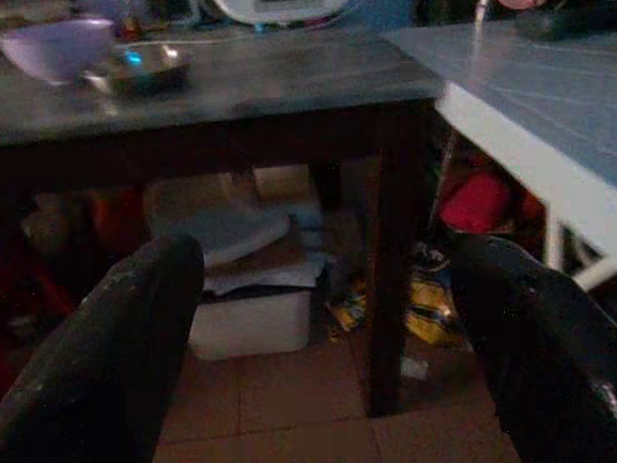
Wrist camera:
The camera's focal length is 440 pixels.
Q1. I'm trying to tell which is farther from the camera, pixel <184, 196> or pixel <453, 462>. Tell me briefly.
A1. That would be pixel <184, 196>.

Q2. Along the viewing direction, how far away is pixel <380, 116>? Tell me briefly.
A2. Estimated at 48.4 cm.

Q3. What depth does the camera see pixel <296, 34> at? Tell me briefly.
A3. Pixel <296, 34> sits about 71.9 cm away.

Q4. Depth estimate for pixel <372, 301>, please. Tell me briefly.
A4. Somewhere near 70.8 cm.

